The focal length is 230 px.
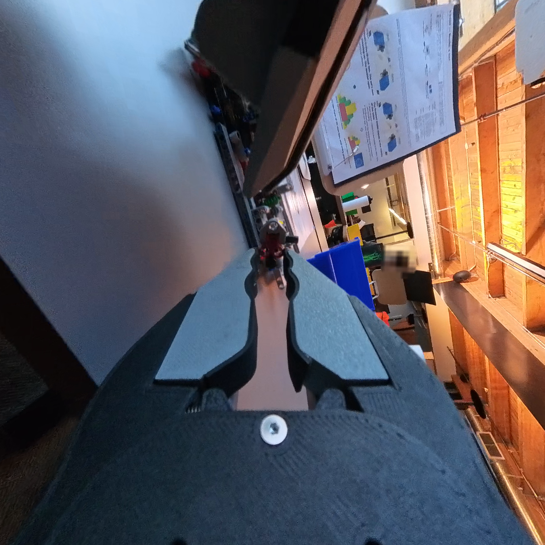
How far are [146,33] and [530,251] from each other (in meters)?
5.61

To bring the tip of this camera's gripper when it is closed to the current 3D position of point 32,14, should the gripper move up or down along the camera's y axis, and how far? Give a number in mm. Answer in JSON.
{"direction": "up", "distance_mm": 90}

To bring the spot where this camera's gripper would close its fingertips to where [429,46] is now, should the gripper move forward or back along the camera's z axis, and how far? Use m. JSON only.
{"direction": "forward", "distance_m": 0.393}

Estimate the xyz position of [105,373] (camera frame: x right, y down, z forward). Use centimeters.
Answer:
(-6.5, 3.9, 8.9)

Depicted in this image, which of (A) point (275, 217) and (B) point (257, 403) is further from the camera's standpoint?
(A) point (275, 217)

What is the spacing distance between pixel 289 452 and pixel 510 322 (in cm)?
649.3

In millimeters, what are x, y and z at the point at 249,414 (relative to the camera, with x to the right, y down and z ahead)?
(-5, 33, 52)

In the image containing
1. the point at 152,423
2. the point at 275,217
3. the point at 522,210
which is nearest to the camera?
the point at 152,423

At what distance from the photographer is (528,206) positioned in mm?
3515

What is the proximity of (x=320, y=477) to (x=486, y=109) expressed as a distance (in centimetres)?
627.1

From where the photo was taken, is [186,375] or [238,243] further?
[238,243]

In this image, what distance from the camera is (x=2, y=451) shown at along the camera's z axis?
0.08 m

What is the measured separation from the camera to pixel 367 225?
3.29 m

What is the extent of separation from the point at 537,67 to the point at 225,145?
357.6 cm

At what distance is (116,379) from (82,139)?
10.3cm

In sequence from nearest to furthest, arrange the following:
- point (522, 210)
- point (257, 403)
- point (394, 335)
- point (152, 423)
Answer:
point (152, 423) < point (394, 335) < point (257, 403) < point (522, 210)

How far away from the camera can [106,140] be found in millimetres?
110

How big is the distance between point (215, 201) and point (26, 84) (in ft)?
0.37

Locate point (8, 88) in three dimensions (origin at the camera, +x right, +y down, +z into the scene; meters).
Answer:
(-0.093, -0.064, 0.080)

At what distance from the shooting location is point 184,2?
0.21 m

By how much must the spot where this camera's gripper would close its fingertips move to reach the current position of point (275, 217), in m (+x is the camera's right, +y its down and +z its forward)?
(0.004, -0.046, 0.093)

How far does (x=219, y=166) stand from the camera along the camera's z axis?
0.679 ft

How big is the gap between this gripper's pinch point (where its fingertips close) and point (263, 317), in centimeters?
9.2

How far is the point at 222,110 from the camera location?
212mm

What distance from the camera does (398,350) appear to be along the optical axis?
72 mm

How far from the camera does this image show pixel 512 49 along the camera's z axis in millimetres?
3448

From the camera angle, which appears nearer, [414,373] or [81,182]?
[414,373]
